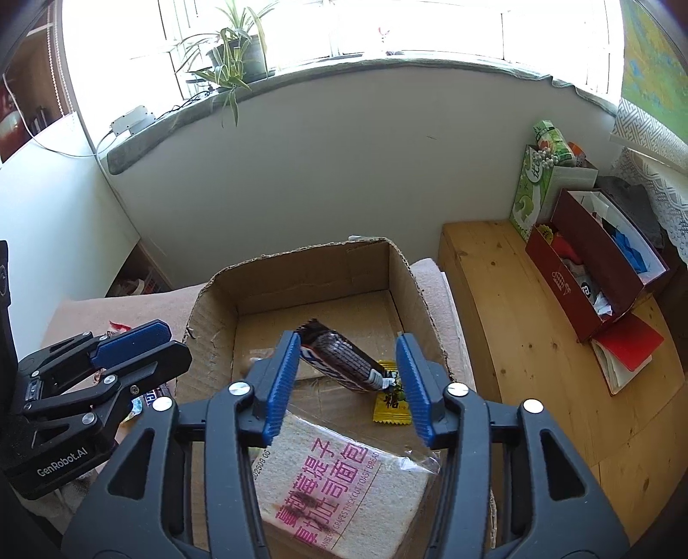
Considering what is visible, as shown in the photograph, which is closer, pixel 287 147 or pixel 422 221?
pixel 287 147

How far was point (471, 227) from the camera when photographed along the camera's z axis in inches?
26.39

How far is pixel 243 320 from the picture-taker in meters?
0.246

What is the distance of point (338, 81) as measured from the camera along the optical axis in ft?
1.412

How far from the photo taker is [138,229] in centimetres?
67.1

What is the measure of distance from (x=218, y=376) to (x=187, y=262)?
2.422 ft

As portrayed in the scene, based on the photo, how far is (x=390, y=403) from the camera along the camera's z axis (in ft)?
0.557

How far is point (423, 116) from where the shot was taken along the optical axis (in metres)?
0.481

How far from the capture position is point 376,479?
0.108 metres

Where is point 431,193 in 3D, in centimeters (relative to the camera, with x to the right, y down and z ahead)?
(21.6, -19.7, 62.7)

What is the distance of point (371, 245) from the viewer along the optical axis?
0.699ft

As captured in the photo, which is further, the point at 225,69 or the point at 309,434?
the point at 225,69

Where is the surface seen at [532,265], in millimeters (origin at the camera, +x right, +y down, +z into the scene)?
(472, -14, 547)

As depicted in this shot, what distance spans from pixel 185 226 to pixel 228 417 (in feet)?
2.529

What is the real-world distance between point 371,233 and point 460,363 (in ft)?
1.829

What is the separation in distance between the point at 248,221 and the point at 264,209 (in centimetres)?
6.4

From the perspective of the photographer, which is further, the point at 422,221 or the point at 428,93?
the point at 422,221

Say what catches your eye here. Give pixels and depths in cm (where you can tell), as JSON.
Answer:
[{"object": "open cardboard box", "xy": [297, 276], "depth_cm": 23.3}, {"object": "yellow candy", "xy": [390, 405], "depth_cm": 16.9}, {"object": "toast bread pack", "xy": [345, 482], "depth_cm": 10.9}, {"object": "green carton", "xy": [534, 194], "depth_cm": 51.7}, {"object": "dark chocolate bar", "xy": [340, 360]}, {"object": "wooden bench", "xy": [517, 310], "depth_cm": 47.7}]
